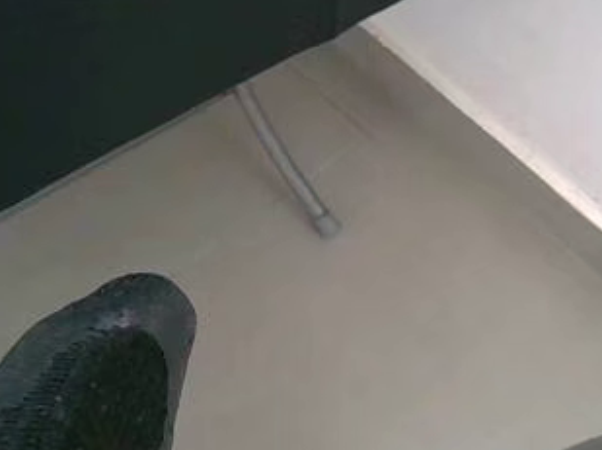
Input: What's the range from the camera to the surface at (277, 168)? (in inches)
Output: about 41.1in
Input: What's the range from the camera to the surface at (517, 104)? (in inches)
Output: about 39.0in
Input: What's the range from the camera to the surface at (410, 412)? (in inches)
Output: about 36.6in
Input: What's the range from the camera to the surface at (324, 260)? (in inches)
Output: about 39.4in
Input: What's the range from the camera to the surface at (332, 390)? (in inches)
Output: about 36.5in
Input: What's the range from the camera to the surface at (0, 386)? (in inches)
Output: about 3.0in
